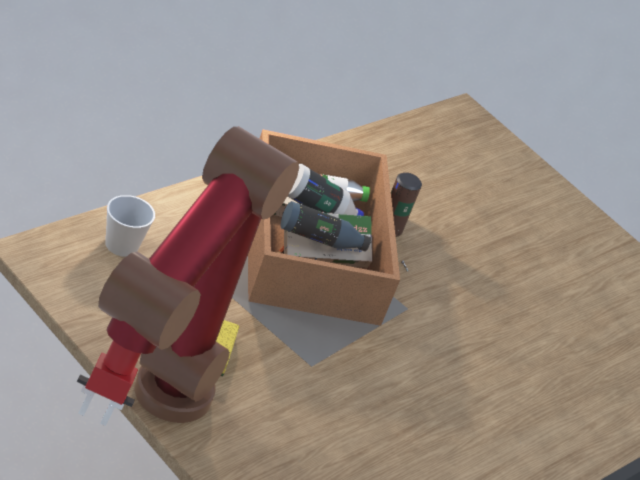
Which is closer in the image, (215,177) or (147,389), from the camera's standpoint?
(215,177)

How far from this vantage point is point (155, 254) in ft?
8.26

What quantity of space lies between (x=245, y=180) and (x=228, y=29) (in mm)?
2962

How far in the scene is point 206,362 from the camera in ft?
9.12

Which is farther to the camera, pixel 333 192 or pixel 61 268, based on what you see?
pixel 333 192

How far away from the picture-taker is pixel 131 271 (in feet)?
8.13

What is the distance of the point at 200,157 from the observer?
4.90m

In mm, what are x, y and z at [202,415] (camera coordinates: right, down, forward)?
(-201, 300, 2867)

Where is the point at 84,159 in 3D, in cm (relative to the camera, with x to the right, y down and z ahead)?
(-66.7, -22.8, 474.6)

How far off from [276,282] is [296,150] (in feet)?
1.22

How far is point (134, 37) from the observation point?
207.49 inches

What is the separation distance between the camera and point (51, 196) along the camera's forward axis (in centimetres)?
458.7

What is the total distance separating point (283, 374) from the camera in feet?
9.88

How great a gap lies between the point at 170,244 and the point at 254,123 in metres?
2.62

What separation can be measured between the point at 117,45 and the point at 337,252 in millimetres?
2200

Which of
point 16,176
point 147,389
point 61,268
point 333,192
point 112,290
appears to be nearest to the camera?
point 112,290

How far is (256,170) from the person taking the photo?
2555mm
